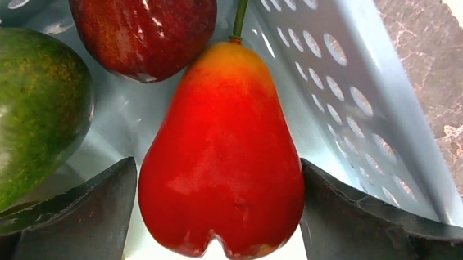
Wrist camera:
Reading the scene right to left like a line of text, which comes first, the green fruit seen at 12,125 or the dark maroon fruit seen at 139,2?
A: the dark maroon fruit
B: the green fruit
A

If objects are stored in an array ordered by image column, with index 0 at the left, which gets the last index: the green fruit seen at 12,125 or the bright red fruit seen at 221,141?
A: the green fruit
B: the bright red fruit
B

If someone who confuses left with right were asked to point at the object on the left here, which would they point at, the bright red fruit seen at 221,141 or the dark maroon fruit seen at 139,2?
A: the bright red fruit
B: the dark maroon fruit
A

